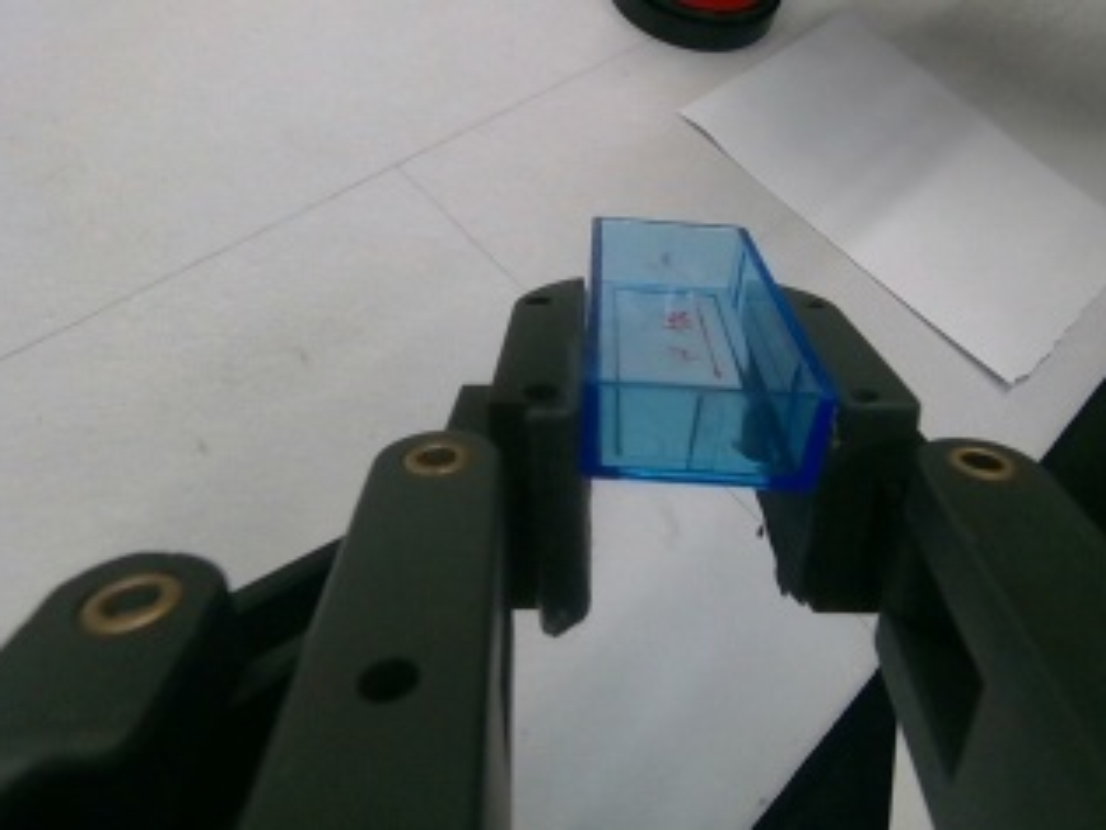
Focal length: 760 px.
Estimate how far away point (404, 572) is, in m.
0.07
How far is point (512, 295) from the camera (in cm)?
22.0
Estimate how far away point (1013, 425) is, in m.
0.23
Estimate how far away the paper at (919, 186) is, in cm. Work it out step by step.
Physical span: about 14.6 cm
Edges: (766, 63), (1080, 315)
Span in the image = sqrt((1080 - 766)^2 + (315 - 63)^2) = 403 px
Depth = focal length * physical span / span in the image = 760 * 14.6 / 403 = 27.5 cm
